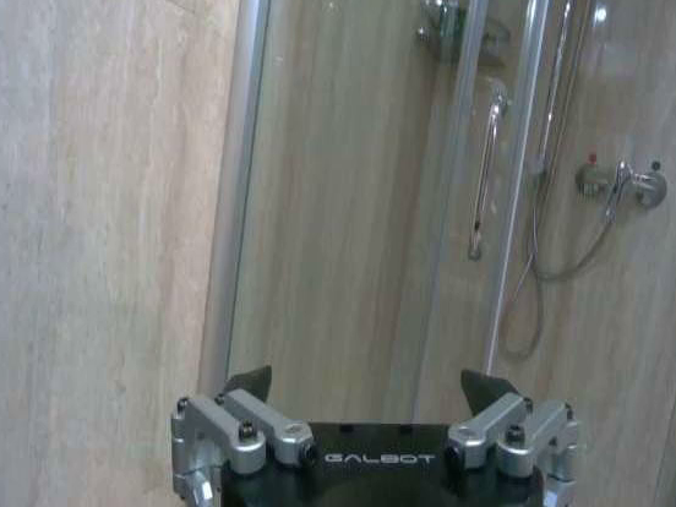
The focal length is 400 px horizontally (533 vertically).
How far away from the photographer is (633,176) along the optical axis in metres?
1.003

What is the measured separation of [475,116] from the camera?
50.1 centimetres

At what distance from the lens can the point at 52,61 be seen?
1.588 feet

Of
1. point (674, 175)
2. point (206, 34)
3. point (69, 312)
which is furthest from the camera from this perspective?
point (674, 175)

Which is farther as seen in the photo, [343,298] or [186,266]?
[186,266]

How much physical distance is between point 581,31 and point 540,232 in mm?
429

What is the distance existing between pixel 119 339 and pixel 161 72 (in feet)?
0.997

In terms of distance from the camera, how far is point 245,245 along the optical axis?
70.1cm

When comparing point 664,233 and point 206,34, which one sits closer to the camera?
point 206,34

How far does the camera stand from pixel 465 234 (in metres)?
0.502

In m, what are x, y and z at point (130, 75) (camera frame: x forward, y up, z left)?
(0.556, 0.186, 0.288)

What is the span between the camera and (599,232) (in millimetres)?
1053

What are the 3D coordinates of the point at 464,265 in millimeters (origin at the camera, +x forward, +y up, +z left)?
(508, -11, -162)

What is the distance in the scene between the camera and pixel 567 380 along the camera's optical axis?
1090mm

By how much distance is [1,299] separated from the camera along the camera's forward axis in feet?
1.588

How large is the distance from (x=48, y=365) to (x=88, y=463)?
13.7cm

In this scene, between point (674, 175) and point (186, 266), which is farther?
point (674, 175)

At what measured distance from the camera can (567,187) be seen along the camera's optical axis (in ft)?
3.587

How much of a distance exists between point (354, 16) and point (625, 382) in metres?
0.988

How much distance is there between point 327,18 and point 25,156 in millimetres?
429

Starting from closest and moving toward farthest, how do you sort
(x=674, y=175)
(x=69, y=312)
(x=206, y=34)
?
(x=69, y=312) < (x=206, y=34) < (x=674, y=175)

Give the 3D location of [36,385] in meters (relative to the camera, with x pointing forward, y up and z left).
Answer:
(0.527, -0.128, 0.393)

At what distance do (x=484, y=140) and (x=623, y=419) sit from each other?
2.903 ft
